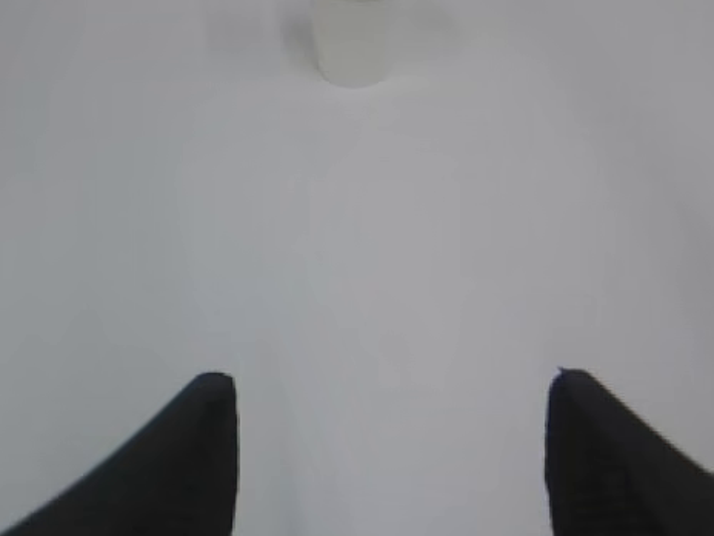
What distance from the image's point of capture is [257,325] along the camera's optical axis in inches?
16.23

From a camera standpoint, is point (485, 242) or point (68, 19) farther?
point (68, 19)

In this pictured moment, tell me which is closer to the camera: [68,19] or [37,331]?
[37,331]

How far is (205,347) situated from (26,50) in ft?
0.945

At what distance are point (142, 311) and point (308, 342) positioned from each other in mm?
92

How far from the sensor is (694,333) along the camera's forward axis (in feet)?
1.351

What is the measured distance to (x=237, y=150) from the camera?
49.0 cm

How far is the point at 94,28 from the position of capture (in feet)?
1.842

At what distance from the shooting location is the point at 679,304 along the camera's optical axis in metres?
0.422

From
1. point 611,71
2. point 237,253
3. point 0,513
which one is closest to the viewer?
point 0,513

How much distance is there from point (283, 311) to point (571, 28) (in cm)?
33.0

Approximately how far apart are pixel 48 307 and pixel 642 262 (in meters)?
0.335

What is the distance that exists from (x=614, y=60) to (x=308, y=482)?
1.246 ft

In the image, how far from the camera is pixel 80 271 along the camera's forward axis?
43.2cm

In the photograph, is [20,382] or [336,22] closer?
[20,382]

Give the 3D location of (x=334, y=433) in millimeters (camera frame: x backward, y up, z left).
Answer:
(-377, -81, 11)

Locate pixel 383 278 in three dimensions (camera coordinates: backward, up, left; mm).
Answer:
(-431, -6, -15)

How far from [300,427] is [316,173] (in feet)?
0.562

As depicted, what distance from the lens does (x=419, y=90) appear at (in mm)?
528

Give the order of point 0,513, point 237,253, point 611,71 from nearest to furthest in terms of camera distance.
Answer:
point 0,513 → point 237,253 → point 611,71

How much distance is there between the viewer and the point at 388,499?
1.175 feet

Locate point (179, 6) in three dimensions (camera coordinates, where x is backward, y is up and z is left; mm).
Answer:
(-579, 201, 137)

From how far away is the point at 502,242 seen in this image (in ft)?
1.469
